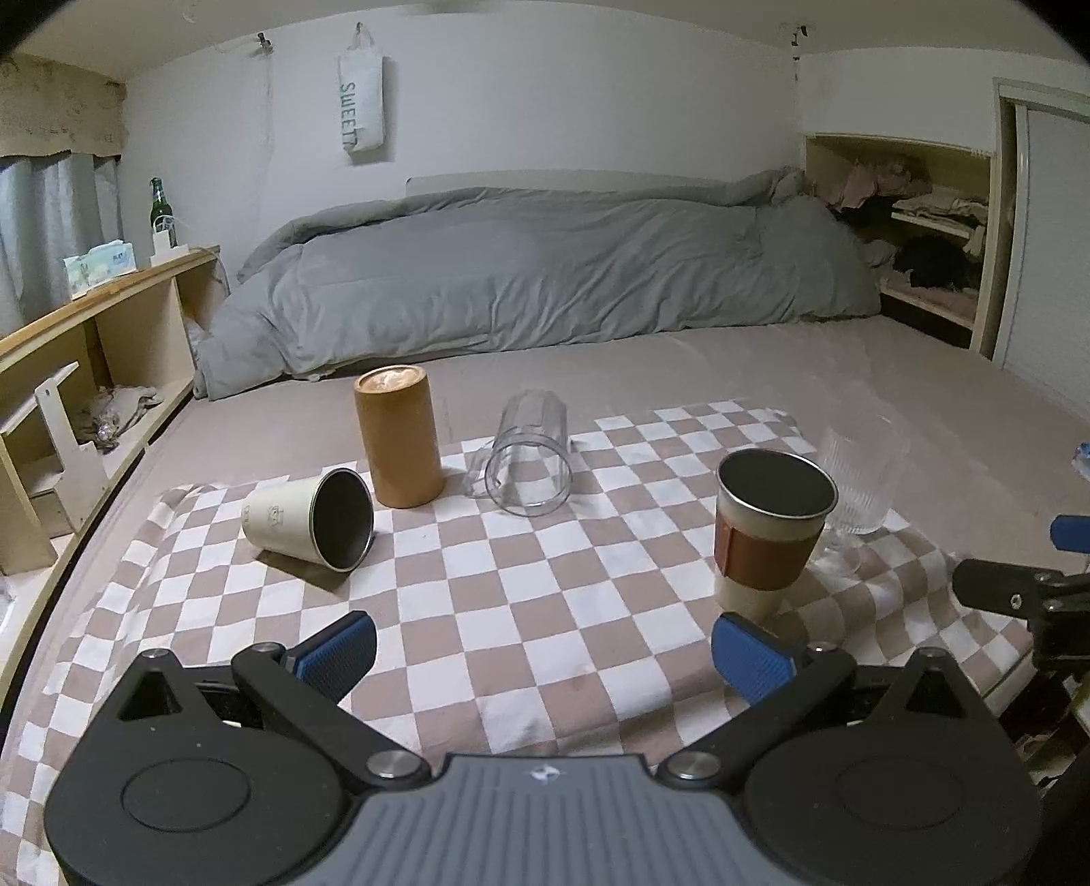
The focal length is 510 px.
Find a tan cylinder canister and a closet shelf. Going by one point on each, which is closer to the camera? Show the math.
Tan cylinder canister: pixel (399, 437), depth ≈ 43.8 cm
Closet shelf: pixel (913, 232), depth ≈ 129.9 cm
Comparison: 43.8 < 129.9
Closer: tan cylinder canister
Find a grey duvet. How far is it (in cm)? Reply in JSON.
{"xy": [546, 280], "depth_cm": 108.6}
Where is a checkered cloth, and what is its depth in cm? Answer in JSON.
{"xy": [518, 614], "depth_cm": 36.0}
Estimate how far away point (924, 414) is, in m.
0.77
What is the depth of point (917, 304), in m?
1.19
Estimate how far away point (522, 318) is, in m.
1.08
